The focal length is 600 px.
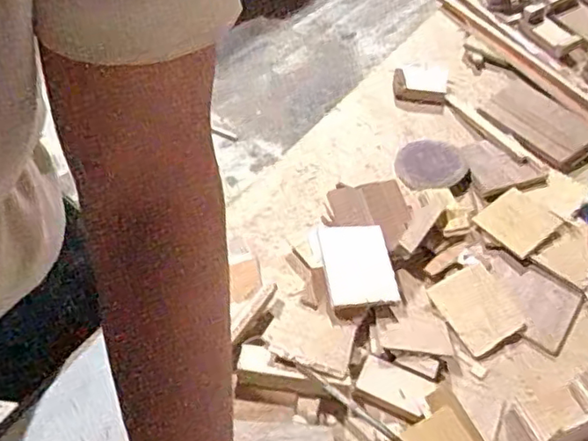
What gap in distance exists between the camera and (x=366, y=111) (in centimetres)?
76.0

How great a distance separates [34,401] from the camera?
52.6 cm

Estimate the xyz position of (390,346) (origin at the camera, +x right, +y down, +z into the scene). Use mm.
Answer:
(90, 117, 550)

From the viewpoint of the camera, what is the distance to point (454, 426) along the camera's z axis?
1.655 feet

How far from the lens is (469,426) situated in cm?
50.8

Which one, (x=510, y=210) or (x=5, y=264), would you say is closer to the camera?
(x=5, y=264)

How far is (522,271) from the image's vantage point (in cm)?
61.6

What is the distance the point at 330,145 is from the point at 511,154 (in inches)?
8.40

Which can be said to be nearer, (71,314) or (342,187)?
(71,314)

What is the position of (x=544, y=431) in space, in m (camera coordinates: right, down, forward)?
(0.218, 0.184, 0.509)

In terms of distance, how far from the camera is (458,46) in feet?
2.737

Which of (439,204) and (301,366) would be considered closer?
(301,366)

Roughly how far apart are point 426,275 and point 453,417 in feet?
0.495

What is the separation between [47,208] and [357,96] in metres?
0.427

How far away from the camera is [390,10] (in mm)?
2166

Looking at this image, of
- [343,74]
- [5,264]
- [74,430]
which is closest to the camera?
[5,264]

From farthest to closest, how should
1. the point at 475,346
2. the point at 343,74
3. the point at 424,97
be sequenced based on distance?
the point at 343,74
the point at 424,97
the point at 475,346

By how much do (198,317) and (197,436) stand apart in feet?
0.224

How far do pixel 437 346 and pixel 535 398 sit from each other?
97 millimetres

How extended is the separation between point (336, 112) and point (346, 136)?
0.046 meters

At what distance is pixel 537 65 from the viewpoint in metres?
0.783

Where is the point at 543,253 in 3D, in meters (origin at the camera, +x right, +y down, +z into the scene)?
(0.264, 0.035, 0.624)

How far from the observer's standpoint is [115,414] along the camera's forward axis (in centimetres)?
52.2
